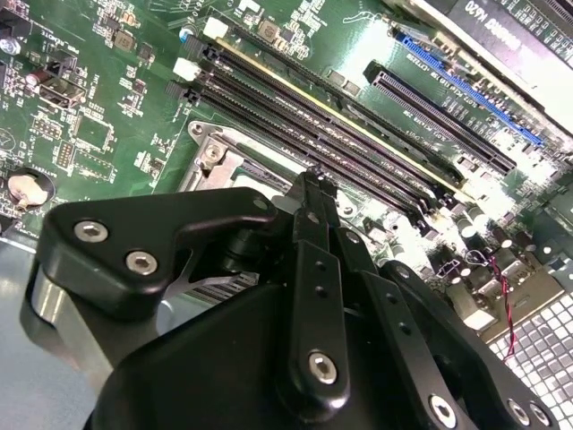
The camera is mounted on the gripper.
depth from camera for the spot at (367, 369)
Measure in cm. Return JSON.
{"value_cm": 7.8}
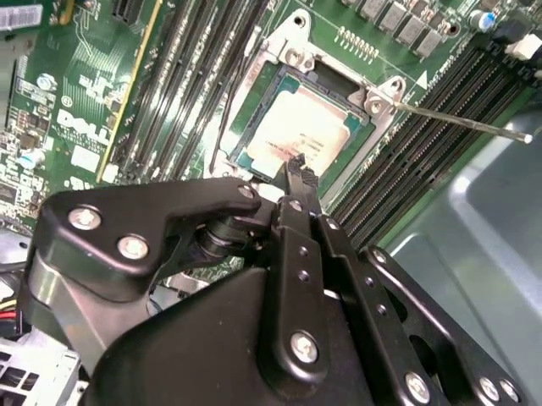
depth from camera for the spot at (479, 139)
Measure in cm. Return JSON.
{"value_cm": 17.7}
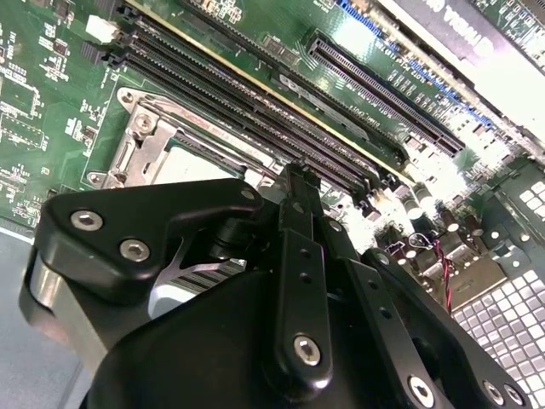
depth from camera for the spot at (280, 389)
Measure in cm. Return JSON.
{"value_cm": 6.1}
